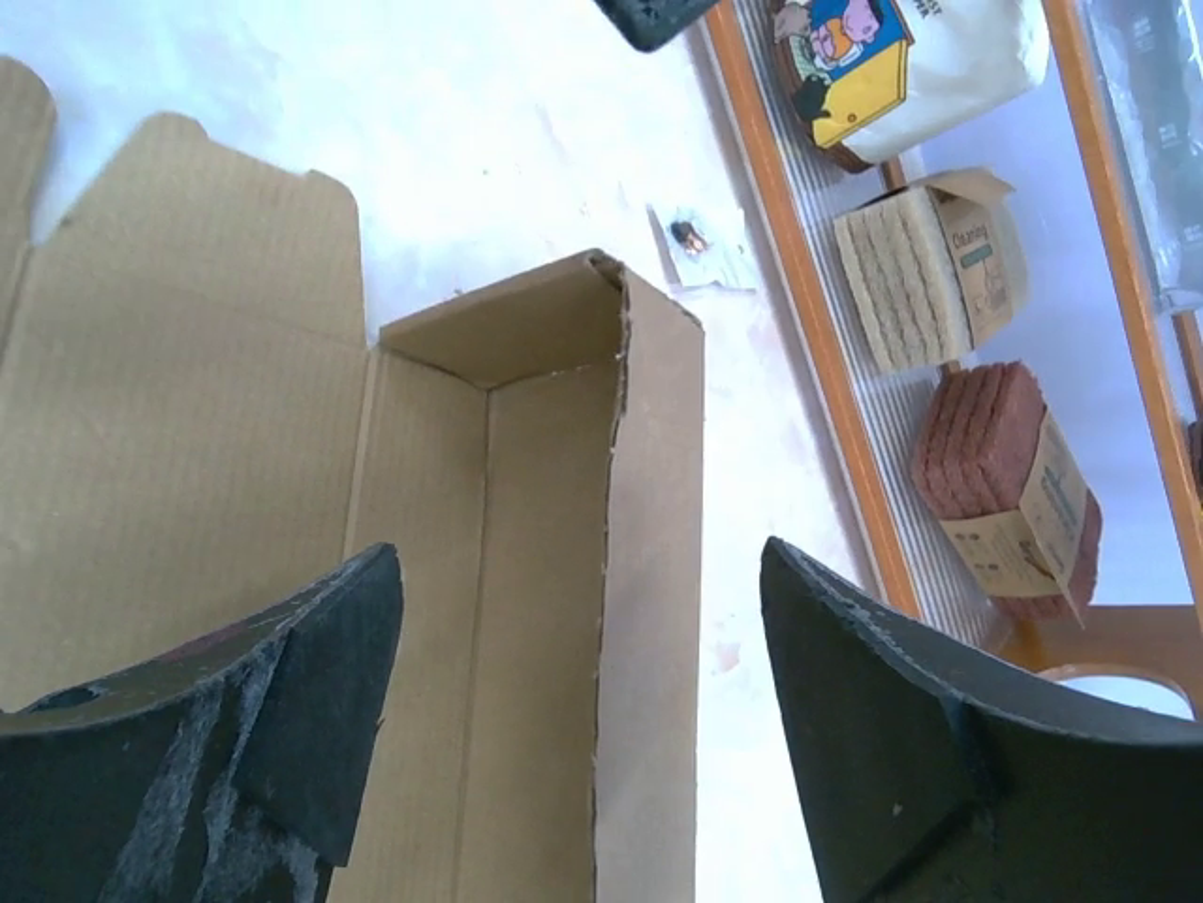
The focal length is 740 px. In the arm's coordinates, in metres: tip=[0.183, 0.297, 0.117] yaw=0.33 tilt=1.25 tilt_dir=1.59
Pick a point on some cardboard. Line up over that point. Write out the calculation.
Cardboard: pixel (1021, 554)
Spot straight below the gripper: (347, 588)
Gap right in the image ≈ 0.398 m
Gap up in the image ≈ 0.038 m
Image right, in the arm's axes = (cos(yaw), sin(yaw)) = (cos(0.33), sin(0.33)) = (0.946, 0.324)
Image up, in the arm's axes = (-sin(yaw), cos(yaw)) = (-0.324, 0.946)
Move = gap right · image right + gap up · image up = 0.398 · (0.946, 0.324) + 0.038 · (-0.324, 0.946) = (0.364, 0.165) m
Target = tip + move = (0.183, 0.297) + (0.364, 0.165) = (0.547, 0.462) m
Distance to move = √(0.364² + 0.165²) = 0.400 m
Lined up already (within 0.02 m)? 0.400 ≥ 0.02, so no
